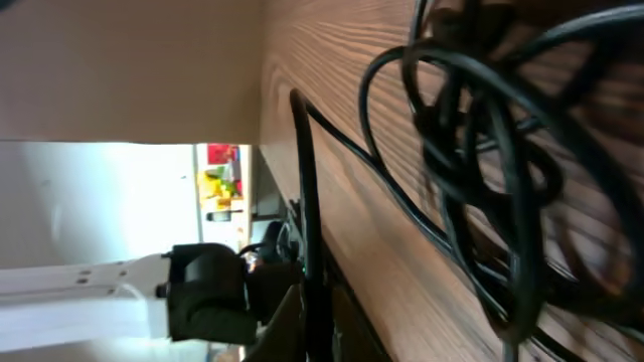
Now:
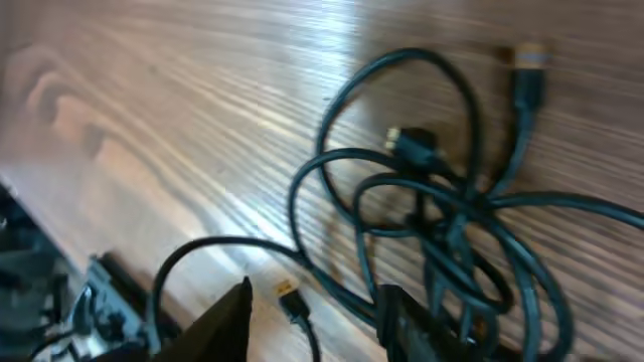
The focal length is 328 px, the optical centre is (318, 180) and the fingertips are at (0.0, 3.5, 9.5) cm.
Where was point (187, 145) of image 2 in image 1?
[333, 99]
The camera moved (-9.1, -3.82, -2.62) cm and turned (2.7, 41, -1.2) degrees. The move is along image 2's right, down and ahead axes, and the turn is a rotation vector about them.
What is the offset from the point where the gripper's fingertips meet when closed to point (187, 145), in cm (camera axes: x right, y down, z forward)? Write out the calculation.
Match in image 1: (333, 99)
Lens distortion: small
Corrected for the turn = (333, 99) rotated by (-2.7, -41, 1.2) degrees = (62, 94)
Disparity in x = 62 - 187 = -125 px
Pixels from centre = 62 - 318 = -256 px
Depth = (focal length * move right - pixels from centre * move ahead) / disparity = (328 * (-9.1) - (-256) * (-2.62)) / (-125) = (-2984.8 - 670.72) / (-125) = -3655.52 / (-125) = 29.2 cm
Right of the camera = (x - centre x) * depth / focal length = (187 - 318) * 29.2 / 328 = -11.7 cm
Down from the camera = (y - centre y) * depth / focal length = (145 - 180) * 29.2 / 328 = -3.1 cm
Offset = (right, down, depth) - fingertips = (-11.7, -3.1, 29.2) - (0.0, 3.5, 9.5) = (-11.7, -6.6, 19.7) cm
Between the fingers? no
